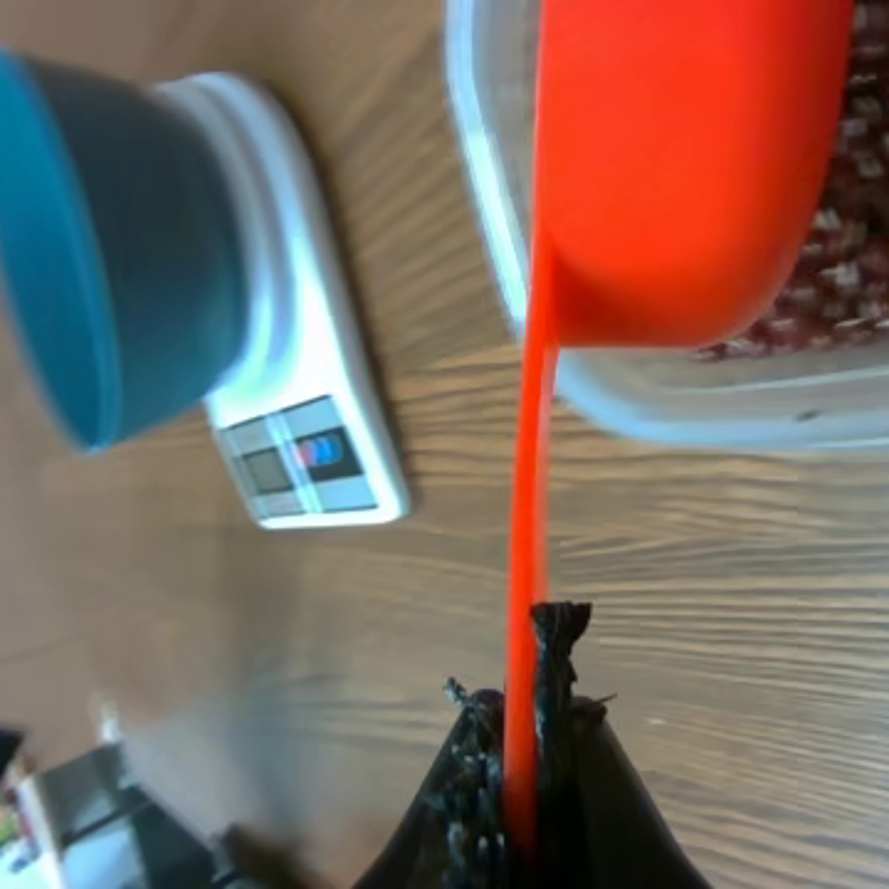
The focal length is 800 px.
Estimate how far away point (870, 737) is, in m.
0.22
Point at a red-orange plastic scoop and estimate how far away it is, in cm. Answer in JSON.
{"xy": [690, 85], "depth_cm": 8.9}
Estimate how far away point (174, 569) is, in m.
0.67
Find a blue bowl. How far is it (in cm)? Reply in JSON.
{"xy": [107, 218], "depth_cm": 28.0}
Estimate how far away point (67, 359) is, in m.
0.40
